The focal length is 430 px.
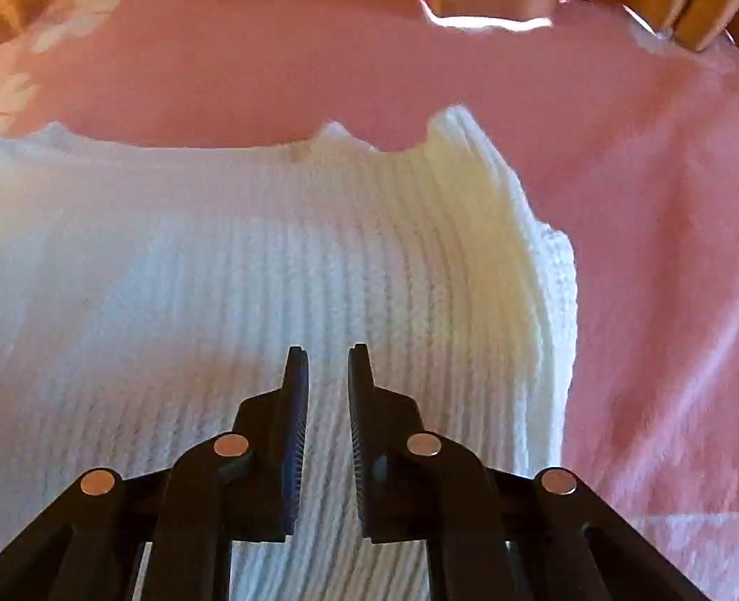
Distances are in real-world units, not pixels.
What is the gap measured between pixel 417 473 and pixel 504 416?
1.88 inches

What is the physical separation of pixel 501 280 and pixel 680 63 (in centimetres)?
23.9

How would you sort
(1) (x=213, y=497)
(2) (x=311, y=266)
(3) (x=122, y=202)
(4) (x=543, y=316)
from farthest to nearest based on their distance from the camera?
(3) (x=122, y=202) > (2) (x=311, y=266) > (4) (x=543, y=316) > (1) (x=213, y=497)

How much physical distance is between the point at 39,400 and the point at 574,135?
255 mm

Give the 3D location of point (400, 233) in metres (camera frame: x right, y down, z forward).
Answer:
(0.011, -0.023, 0.148)

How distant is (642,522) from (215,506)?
140 millimetres

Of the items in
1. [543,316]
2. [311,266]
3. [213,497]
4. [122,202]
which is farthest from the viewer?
[122,202]

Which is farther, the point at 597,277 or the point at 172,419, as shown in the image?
the point at 597,277

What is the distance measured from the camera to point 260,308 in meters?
0.141

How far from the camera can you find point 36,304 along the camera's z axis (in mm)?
144

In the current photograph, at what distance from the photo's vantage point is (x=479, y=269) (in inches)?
5.31

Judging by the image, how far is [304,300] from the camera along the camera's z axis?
0.459 feet

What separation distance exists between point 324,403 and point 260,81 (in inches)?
6.86

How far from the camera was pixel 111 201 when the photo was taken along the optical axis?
16.9 centimetres

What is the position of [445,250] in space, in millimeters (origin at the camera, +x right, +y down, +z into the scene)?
(25, -16, 142)

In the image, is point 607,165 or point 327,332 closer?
point 327,332

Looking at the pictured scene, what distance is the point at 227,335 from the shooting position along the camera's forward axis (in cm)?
13.8

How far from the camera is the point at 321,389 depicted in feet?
0.417

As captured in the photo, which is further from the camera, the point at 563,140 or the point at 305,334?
the point at 563,140

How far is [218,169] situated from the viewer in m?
0.180

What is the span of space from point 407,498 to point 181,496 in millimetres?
39

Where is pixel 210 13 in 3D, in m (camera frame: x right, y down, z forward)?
(-0.112, -0.204, 0.250)

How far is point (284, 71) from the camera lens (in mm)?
211
